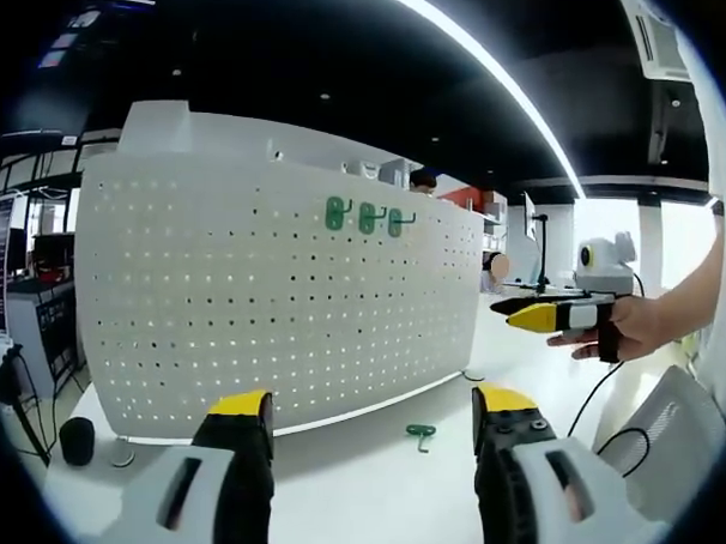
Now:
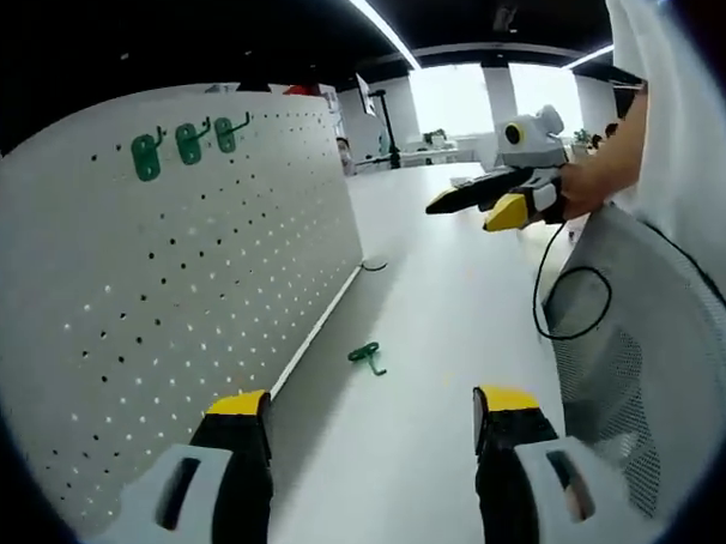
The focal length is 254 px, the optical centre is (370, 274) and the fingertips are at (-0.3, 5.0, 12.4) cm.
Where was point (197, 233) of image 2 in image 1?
[349, 281]
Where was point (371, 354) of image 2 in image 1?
[425, 435]
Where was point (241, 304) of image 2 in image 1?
[352, 347]
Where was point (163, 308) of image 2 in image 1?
[283, 315]
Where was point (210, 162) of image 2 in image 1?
[378, 238]
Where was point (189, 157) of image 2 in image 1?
[365, 228]
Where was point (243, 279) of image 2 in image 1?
[365, 331]
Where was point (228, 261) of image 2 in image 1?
[361, 313]
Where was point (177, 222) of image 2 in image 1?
[339, 267]
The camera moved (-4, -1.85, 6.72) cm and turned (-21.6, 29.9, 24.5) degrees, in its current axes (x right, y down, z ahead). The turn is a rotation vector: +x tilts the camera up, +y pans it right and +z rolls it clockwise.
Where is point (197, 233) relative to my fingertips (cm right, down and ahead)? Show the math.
Same point in image 1: (349, 281)
Lens distortion: too large to triangulate
Depth: about 20.3 cm
Right of the camera: about -16.8 cm
Down from the camera: about -4.0 cm
From the fingertips = (right, down, depth) - fingertips = (-16.8, -4.0, 20.3) - (-0.3, 5.0, 12.4) = (-16.5, -9.0, 7.9) cm
Would the fingertips close on that exact spot? no
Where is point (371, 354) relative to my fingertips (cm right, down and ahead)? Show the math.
Same point in image 1: (425, 435)
Lens distortion: too large to triangulate
Depth: about 33.4 cm
Right of the camera: about 0.2 cm
Down from the camera: about 10.9 cm
From the fingertips = (right, down, depth) - fingertips = (0.2, 10.9, 33.4) - (-0.3, 5.0, 12.4) = (0.5, 5.9, 21.0) cm
Would the fingertips close on that exact spot? no
